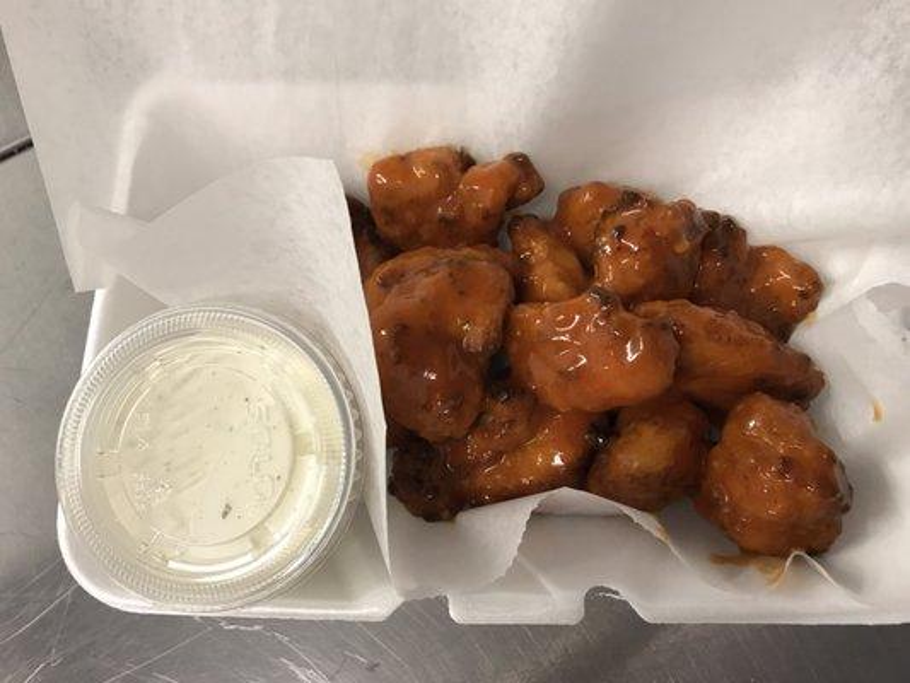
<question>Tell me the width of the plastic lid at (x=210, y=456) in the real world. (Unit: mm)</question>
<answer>75 millimetres</answer>
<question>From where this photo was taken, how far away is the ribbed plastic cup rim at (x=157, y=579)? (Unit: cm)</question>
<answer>39.5 centimetres</answer>
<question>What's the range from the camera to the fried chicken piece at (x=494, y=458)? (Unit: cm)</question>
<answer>39.9 centimetres</answer>
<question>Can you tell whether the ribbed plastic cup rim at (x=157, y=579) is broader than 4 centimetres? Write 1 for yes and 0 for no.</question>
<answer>1</answer>
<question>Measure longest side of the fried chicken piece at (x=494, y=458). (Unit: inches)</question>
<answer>2.1 inches</answer>
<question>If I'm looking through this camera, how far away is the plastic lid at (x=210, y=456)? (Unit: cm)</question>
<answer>40.1 centimetres</answer>
